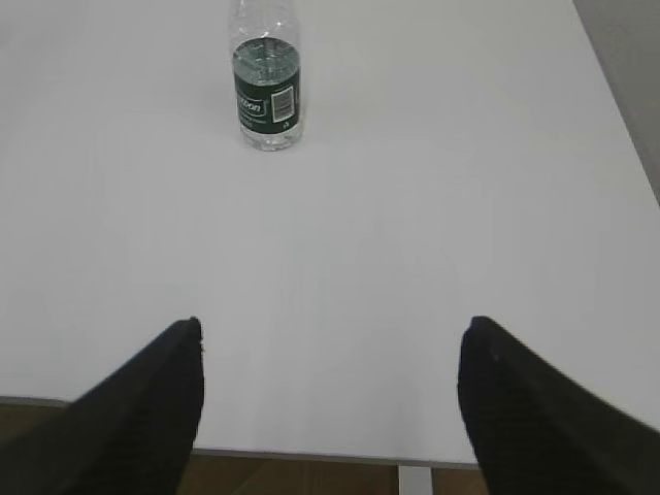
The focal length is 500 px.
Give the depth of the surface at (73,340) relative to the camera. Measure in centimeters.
I'd estimate 35 cm.
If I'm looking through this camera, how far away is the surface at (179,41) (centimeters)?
The camera is 55 cm from the surface at (179,41).
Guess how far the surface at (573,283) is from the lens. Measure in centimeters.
Its depth is about 39 cm.
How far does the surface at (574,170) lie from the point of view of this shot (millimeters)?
The camera is 452 mm from the surface at (574,170).
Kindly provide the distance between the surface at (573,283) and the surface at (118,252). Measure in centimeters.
My estimate is 35 cm.
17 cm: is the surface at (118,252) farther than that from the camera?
yes
